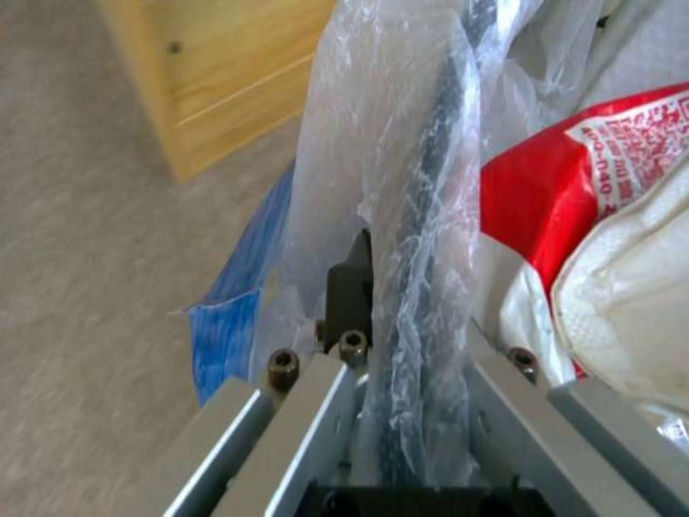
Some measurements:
* **the surface at (18,202) camera distance:** 39.1 cm.
* **3D distance between the surface at (18,202) and the surface at (133,379):** 20.2 cm.
* **the surface at (215,42) z distance from camera:** 41.1 cm.
